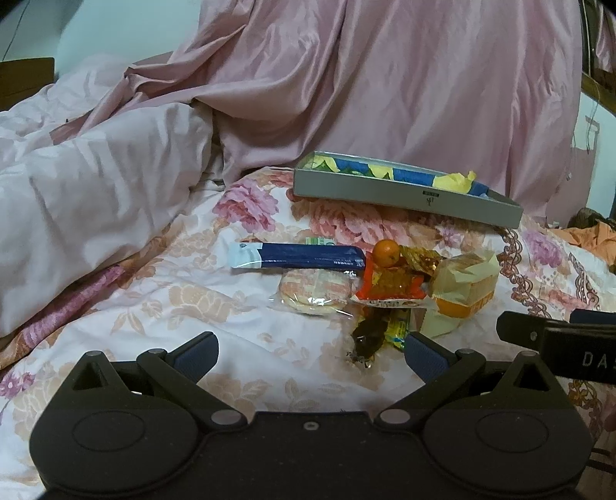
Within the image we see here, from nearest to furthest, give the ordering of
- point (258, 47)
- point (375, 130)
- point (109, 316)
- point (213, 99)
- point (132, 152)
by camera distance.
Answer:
point (109, 316) < point (132, 152) < point (213, 99) < point (258, 47) < point (375, 130)

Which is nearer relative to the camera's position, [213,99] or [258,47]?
[213,99]

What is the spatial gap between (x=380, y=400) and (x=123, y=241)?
0.968ft

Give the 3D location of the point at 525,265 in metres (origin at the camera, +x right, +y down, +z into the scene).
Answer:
(0.349, 0.002, 0.374)

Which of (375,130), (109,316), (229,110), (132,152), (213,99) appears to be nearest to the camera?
(109,316)

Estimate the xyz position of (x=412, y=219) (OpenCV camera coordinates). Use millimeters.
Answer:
(147, -65, 396)

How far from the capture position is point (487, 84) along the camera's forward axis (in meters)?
0.52

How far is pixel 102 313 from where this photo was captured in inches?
8.30

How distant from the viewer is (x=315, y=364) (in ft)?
0.73

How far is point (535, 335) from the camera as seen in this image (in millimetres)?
115

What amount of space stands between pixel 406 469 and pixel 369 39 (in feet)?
2.62

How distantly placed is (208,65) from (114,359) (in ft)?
1.98

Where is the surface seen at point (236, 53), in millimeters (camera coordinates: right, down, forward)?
(-164, -462, 488)

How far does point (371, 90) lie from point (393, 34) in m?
0.18

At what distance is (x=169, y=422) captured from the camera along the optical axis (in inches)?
2.06

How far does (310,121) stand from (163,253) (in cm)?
41.6

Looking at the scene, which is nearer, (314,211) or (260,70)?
(314,211)

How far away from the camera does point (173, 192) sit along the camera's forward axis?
0.37m

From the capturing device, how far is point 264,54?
0.50m

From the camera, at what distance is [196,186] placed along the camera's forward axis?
483 mm

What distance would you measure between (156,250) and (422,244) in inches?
14.68

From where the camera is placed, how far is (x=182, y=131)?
0.37 m

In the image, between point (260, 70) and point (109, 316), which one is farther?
point (260, 70)
